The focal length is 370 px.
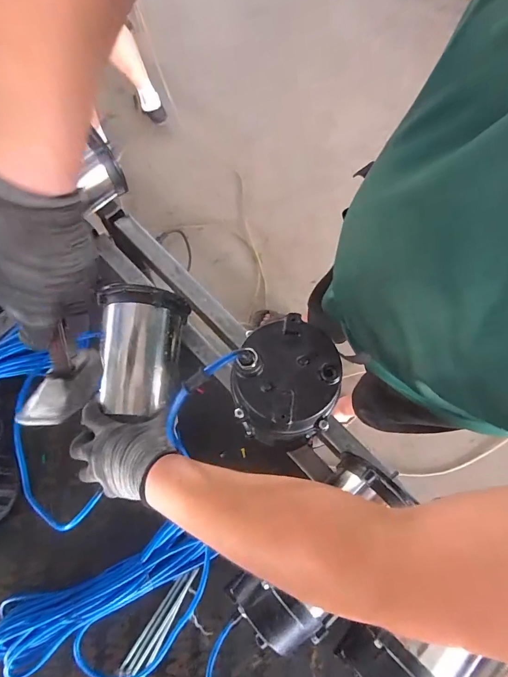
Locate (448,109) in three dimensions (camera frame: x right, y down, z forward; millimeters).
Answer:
(128, -148, 269)

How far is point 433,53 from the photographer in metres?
1.933

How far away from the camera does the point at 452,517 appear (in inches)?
8.99

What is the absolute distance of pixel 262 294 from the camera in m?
1.578

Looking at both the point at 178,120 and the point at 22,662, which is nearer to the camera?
the point at 22,662

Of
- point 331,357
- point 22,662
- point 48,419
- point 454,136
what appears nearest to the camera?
point 454,136

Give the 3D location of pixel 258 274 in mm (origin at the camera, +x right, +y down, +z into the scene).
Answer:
(14, -254, 1613)

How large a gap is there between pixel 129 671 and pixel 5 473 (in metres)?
0.349

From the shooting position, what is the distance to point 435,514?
236 millimetres

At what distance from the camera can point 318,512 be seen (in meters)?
0.265

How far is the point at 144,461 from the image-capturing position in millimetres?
385

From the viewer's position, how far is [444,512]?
0.769ft

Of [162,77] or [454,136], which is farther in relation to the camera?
[162,77]

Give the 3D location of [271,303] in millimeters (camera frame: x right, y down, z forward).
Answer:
(69, -129, 1567)

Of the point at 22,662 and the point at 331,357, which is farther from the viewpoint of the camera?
the point at 22,662

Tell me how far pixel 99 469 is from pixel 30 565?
25.1 centimetres

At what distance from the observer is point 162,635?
49.0cm

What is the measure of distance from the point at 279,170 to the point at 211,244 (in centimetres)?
57.5

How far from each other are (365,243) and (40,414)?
34.6cm

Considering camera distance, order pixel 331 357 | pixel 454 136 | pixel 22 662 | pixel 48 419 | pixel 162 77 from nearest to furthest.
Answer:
pixel 454 136, pixel 48 419, pixel 331 357, pixel 22 662, pixel 162 77

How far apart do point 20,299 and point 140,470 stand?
20.6 centimetres

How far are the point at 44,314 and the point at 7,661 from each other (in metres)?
0.525

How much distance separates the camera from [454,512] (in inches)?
9.08
